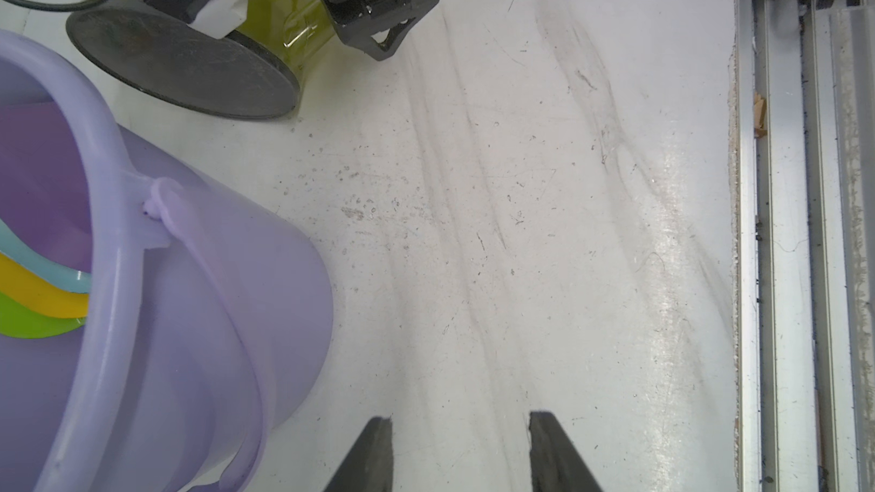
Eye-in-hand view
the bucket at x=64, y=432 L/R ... left
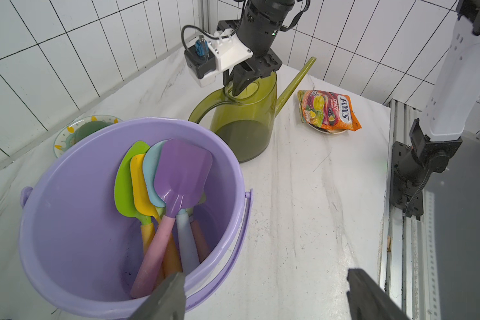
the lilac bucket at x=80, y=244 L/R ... left
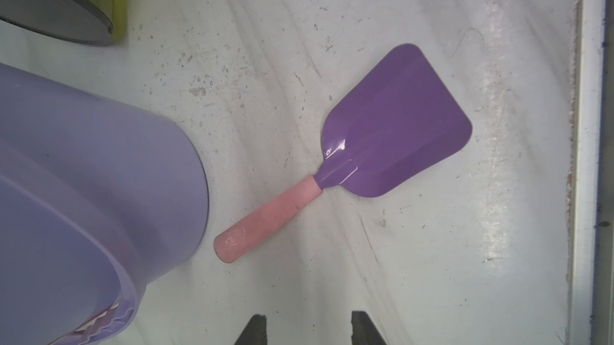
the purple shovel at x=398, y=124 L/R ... right
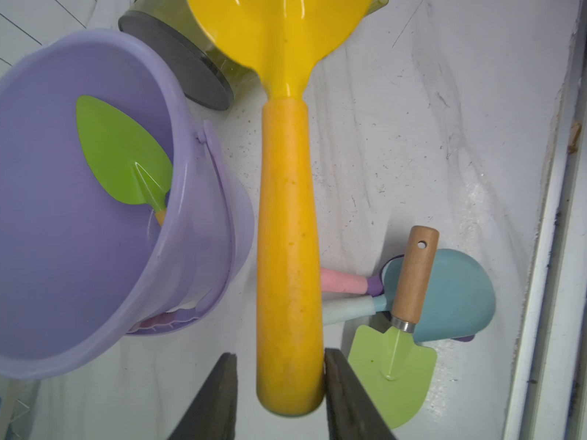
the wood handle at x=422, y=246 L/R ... right
